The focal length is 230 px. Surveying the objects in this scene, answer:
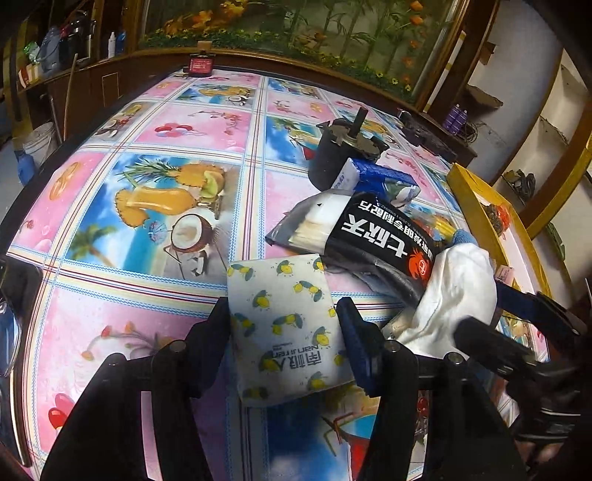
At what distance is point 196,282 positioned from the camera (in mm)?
131

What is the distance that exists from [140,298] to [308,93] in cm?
52.8

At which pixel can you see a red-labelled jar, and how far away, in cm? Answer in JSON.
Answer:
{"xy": [200, 65], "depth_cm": 36.4}

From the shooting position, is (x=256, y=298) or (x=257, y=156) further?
(x=257, y=156)

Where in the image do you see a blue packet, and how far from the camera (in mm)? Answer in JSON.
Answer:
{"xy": [377, 181], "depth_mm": 165}

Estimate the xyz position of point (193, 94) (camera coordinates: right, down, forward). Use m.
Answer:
(-0.152, -0.250, 0.304)

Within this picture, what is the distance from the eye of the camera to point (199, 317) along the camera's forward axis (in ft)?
0.391

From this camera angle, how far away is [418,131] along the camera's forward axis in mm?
443

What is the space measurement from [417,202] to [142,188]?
1.027 feet

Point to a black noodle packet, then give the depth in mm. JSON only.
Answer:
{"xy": [374, 237], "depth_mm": 134}

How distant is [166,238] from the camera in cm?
14.3

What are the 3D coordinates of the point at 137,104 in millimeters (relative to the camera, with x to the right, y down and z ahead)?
(-225, -213, 249)

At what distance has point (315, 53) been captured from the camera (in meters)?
0.929

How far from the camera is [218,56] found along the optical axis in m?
0.833

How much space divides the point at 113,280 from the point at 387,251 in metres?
0.172

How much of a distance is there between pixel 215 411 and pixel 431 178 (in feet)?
1.463

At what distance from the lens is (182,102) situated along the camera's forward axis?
0.277m

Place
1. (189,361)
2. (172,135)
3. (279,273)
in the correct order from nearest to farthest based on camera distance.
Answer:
(189,361)
(279,273)
(172,135)

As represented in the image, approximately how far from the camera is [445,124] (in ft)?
3.652

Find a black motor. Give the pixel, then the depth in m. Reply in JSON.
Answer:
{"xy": [344, 148], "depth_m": 0.178}

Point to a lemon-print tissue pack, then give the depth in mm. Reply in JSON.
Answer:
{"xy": [285, 326], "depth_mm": 101}

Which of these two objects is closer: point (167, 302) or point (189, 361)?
point (189, 361)
